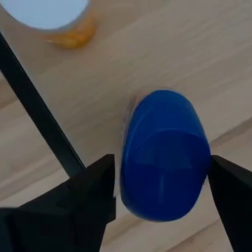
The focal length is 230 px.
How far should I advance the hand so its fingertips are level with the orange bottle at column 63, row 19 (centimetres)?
1.7 centimetres
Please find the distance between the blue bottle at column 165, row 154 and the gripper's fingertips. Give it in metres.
0.017 metres
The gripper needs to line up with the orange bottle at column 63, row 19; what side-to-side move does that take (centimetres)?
4.8 centimetres to the left
